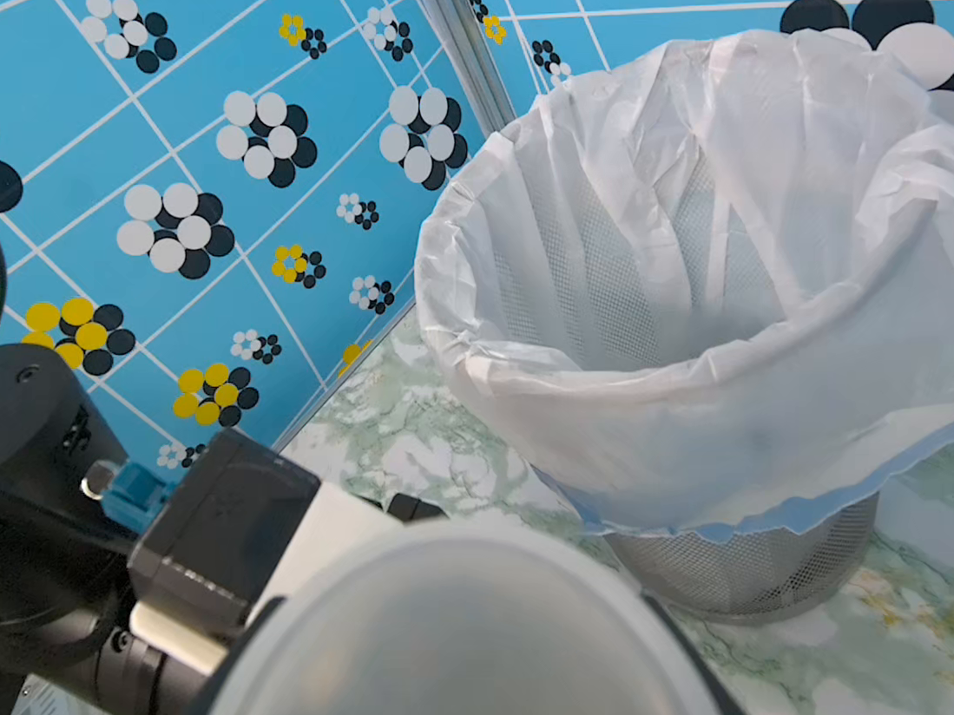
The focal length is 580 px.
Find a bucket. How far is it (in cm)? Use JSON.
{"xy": [704, 365], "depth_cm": 19.3}
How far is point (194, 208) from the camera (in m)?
0.634
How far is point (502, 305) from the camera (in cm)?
35.5
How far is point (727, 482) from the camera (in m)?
0.231
